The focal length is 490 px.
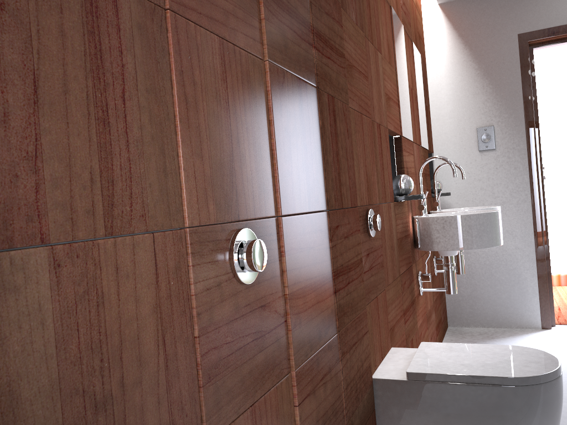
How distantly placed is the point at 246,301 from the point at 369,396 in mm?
576

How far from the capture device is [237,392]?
2.63ft

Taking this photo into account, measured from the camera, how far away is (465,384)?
1.15 m

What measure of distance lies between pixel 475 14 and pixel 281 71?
465 mm

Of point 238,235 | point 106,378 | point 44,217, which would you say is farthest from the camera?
point 238,235

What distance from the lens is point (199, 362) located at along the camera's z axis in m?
0.72

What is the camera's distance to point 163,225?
2.19 ft

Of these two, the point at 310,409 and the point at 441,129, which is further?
the point at 441,129

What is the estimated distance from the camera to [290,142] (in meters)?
1.07

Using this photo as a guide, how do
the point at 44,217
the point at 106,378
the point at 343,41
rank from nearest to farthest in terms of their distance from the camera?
the point at 44,217 → the point at 106,378 → the point at 343,41

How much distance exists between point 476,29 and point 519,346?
28.3 inches

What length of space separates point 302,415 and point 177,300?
0.49m

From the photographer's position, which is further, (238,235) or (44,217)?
(238,235)

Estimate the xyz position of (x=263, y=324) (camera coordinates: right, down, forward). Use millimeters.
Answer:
(-37, 207, 905)

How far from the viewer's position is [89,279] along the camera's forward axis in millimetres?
544

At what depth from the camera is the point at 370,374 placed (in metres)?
1.24

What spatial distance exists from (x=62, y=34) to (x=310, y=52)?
794 mm

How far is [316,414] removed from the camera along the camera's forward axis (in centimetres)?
109

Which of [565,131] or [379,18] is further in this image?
[379,18]

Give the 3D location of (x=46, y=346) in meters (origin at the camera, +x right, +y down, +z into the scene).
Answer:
(-0.23, 0.13, 0.49)

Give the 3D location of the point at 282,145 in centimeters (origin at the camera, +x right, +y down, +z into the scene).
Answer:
(0, -14, 103)

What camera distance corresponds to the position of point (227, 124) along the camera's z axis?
2.75 feet

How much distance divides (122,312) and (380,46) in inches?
35.8
